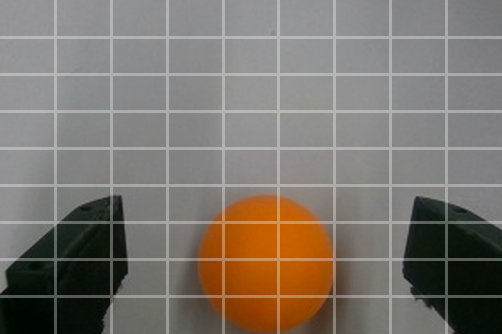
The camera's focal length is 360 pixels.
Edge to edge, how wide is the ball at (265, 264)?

Somewhere near 1.5 inches.

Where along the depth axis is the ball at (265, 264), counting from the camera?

3.7 inches from the camera.

